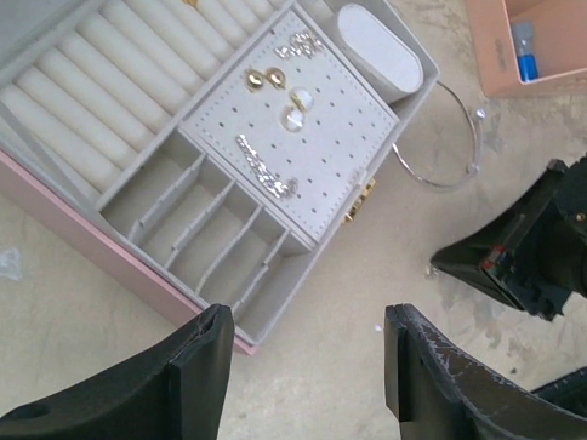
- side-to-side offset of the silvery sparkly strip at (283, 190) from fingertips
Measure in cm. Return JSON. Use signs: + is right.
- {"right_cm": -2.4}
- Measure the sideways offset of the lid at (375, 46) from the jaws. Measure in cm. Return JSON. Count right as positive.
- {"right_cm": 2.8}
